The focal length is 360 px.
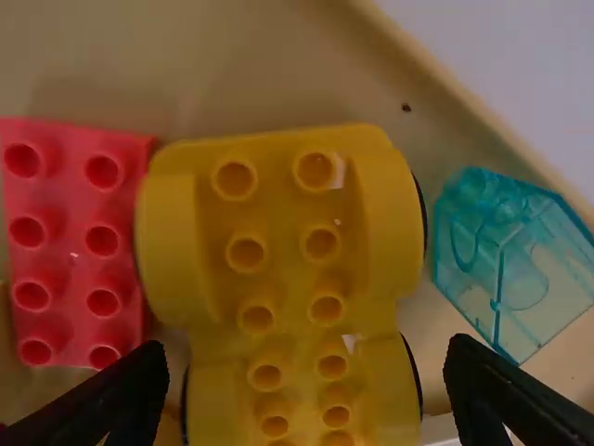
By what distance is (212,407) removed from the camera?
0.279 feet

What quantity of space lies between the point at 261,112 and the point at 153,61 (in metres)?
0.03

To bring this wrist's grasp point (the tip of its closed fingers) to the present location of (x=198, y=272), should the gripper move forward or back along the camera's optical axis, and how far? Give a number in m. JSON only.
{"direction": "back", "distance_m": 0.020}

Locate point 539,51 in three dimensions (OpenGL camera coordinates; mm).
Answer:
(64, 48, -98)

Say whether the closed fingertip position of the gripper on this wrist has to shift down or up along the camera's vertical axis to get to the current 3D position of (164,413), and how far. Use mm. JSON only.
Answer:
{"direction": "down", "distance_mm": 25}

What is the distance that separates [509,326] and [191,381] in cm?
7.7

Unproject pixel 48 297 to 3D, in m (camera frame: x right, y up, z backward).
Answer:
(-0.063, -0.018, -0.089)

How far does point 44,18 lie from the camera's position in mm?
84

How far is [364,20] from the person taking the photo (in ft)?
0.29

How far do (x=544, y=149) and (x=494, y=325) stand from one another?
0.183 feet

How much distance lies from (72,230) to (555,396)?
0.11 meters

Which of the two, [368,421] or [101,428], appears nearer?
[101,428]

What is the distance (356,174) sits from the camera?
0.08 metres

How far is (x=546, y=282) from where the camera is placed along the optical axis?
8.4cm

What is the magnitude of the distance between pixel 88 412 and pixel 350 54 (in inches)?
3.73

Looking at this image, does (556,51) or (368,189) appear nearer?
(368,189)

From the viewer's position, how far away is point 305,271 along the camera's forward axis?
8.4 cm

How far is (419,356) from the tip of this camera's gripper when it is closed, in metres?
0.05

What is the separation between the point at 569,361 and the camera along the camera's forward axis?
12.9 cm

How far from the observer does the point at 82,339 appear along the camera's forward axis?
0.314 feet

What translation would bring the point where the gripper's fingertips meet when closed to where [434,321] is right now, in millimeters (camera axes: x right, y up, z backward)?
(42, 3, -24)

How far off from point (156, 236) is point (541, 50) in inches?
4.32

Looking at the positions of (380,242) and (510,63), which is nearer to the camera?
(380,242)

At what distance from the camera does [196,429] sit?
0.08m

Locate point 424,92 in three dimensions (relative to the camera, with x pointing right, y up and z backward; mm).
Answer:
(32, 36, -96)
